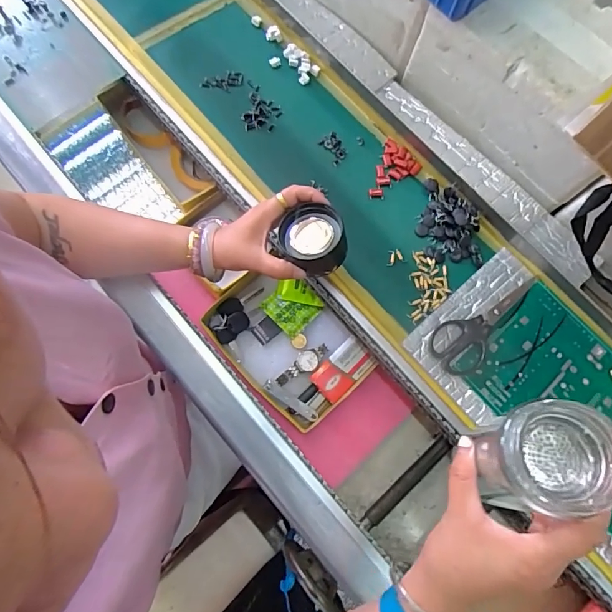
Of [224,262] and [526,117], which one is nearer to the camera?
[224,262]

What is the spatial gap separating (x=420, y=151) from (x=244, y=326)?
315 mm

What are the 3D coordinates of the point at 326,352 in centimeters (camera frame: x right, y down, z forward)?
(2.6, 6.0, 55.4)

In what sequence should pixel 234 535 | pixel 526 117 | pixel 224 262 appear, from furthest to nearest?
pixel 234 535 > pixel 526 117 > pixel 224 262

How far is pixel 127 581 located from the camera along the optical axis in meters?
0.27

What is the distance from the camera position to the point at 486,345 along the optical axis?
0.47m

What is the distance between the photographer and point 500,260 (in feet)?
1.68

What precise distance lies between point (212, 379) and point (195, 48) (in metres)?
0.44

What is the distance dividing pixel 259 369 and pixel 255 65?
404 mm

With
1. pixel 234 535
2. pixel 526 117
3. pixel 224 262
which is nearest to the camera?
pixel 224 262

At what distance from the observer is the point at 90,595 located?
24.1 centimetres

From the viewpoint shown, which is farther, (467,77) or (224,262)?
(467,77)

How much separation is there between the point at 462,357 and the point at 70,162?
0.61 meters

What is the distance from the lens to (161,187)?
2.068ft

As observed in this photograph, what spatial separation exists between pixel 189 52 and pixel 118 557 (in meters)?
0.58

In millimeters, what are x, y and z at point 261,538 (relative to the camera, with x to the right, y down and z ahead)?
(-63, 331, 607)

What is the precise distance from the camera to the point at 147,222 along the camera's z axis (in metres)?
0.45

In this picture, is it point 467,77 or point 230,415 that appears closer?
point 230,415

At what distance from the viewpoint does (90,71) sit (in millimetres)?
599

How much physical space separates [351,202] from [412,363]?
206 mm

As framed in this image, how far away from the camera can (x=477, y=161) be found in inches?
23.66

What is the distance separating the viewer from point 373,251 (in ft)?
1.67

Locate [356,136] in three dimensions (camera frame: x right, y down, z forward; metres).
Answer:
(0.065, -0.217, 0.546)
